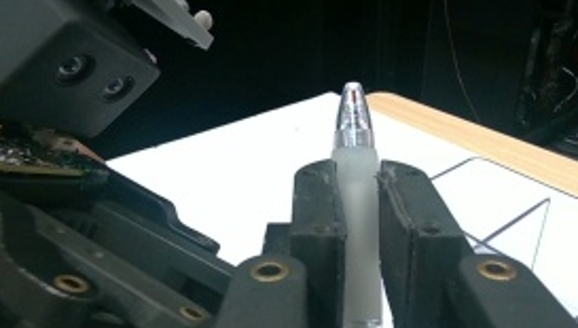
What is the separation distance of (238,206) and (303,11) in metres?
0.913

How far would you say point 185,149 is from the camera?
496mm

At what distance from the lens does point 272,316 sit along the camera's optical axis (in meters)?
0.062

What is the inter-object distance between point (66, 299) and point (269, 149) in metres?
0.424

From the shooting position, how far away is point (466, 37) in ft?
4.732

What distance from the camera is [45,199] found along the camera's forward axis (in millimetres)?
102

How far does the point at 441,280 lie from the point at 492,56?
1.539m

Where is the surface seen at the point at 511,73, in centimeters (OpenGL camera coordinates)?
(71.3, 29.2, -143.5)

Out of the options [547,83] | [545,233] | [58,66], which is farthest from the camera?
[547,83]

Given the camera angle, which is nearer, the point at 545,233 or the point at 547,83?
the point at 545,233

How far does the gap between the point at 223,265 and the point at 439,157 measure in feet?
1.206

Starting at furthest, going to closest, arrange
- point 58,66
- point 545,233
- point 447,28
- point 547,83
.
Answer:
point 547,83, point 447,28, point 545,233, point 58,66

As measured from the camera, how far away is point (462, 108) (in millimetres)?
1552

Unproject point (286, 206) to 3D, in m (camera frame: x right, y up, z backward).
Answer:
(-0.001, -0.036, -0.391)

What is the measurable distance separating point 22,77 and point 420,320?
0.089 metres

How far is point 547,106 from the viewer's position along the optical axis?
1.678 m

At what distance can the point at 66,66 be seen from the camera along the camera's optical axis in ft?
0.330

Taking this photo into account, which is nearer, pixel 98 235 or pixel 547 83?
pixel 98 235

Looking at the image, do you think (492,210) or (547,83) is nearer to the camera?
(492,210)

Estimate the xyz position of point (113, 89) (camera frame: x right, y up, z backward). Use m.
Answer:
(-0.043, 0.018, -0.116)

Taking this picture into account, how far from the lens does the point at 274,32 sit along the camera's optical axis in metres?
1.148

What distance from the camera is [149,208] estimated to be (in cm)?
14.0

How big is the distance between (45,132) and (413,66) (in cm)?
152.7
